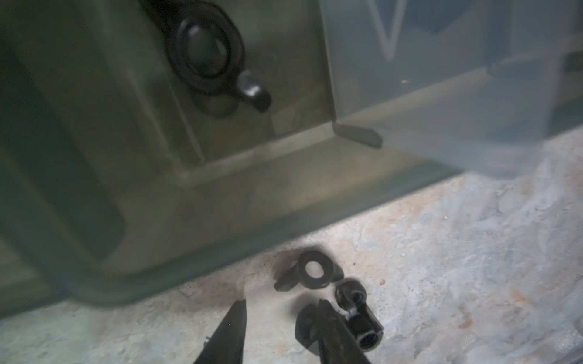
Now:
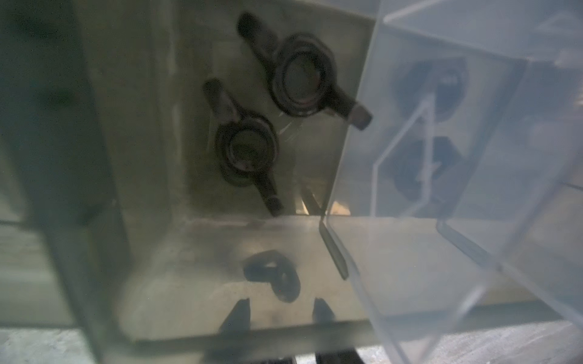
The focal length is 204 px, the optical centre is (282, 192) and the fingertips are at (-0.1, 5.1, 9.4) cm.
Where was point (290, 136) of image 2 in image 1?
[253, 24]
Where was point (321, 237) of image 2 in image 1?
[340, 139]
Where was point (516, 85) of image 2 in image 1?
out of view
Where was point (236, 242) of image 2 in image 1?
[251, 187]
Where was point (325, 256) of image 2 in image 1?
[354, 152]
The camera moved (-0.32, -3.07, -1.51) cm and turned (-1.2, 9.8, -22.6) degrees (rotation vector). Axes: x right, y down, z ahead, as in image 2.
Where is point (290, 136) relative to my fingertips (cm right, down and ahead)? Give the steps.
Match in image 1: (253, 24)
Lens distortion: small
With the camera's turn undone = (253, 24) rotated by (1.2, -9.8, 22.6) degrees = (287, 10)
Parallax in y = 10 - 136 = -126 px
Pixels from centre = 10 - 192 = -182 px
Depth = (focal length * move down - pixels from centre * move ahead) / parallax = (204 * (-3.07) - (-182) * (-1.51)) / (-126) = (-626.28 - 274.82) / (-126) = -901.1 / (-126) = 7.2 cm
Right of the camera ≈ 0.3 cm
Down from the camera ≈ -1.8 cm
From the fingertips = (right, down, depth) - fingertips = (0.3, -1.8, 7.2) - (-0.1, 5.1, 9.4) = (0.4, -6.9, -2.2) cm
Between the fingers? no
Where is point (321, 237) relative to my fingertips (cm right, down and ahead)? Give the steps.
Match in image 1: (340, 139)
Lens distortion: small
With the camera's turn undone = (340, 139) rotated by (1.2, -9.8, 22.6) degrees = (321, 156)
Parallax in y = 156 - 237 = -81 px
Pixels from centre = 156 - 192 = -36 px
Depth = (focal length * move down - pixels from centre * move ahead) / parallax = (204 * (-3.07) - (-36) * (-1.51)) / (-81) = (-626.28 - 54.36) / (-81) = -680.64 / (-81) = 8.4 cm
Right of the camera ≈ 1.6 cm
Down from the camera ≈ 1.7 cm
From the fingertips = (right, down, depth) - fingertips = (1.6, 1.7, 8.4) - (-0.1, 5.1, 9.4) = (1.7, -3.4, -1.0) cm
Between the fingers? no
